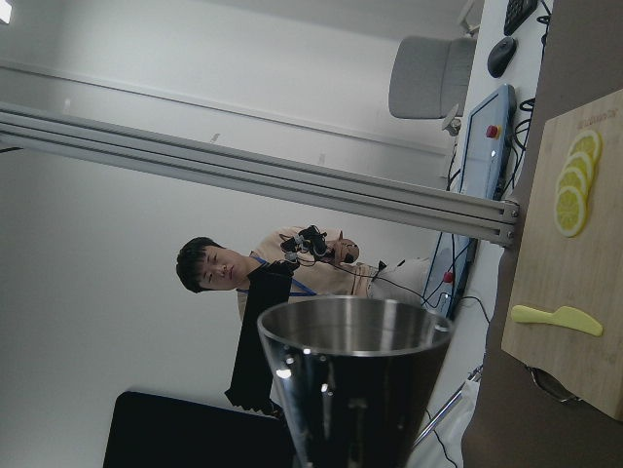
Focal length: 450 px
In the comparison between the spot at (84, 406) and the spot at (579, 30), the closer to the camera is the spot at (579, 30).
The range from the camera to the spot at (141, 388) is 8.4 feet.
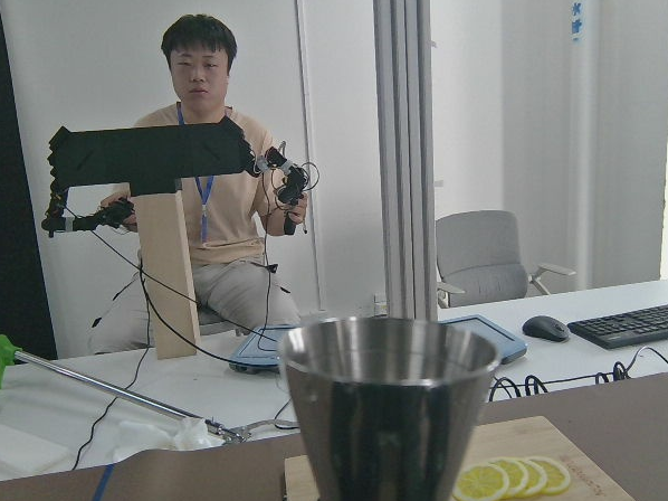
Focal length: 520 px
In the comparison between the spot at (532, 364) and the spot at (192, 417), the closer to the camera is the spot at (192, 417).
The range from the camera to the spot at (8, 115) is 7.1 feet.
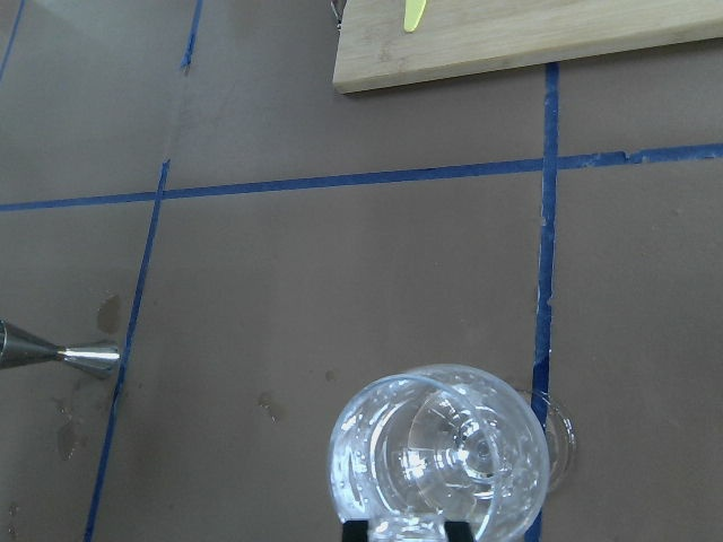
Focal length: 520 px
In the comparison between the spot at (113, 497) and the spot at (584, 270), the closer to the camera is the spot at (584, 270).
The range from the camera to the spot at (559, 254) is 1.2 feet.
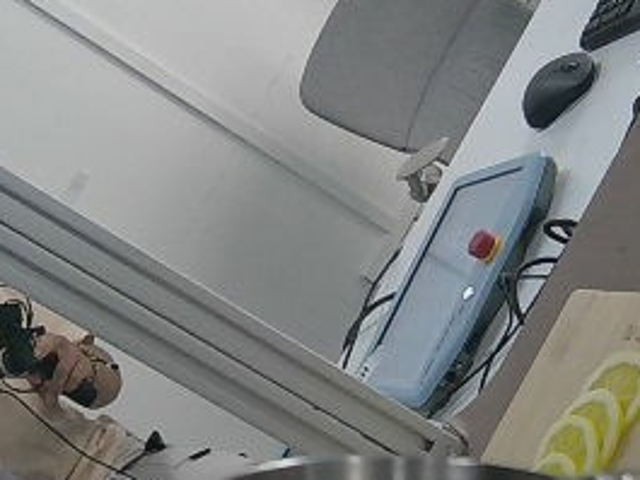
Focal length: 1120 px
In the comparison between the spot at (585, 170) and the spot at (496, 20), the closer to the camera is the spot at (585, 170).
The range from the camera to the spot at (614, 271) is 2.4 feet.
